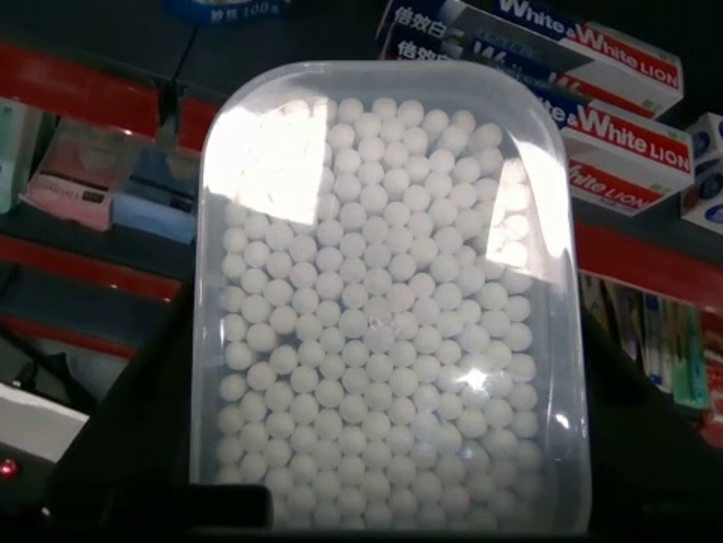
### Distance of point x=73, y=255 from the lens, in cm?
65.8 centimeters

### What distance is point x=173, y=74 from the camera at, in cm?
32.1 centimeters

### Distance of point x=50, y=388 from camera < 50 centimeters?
no

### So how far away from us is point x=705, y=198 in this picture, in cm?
39.1 centimeters

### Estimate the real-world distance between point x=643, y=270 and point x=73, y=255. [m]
0.673 meters

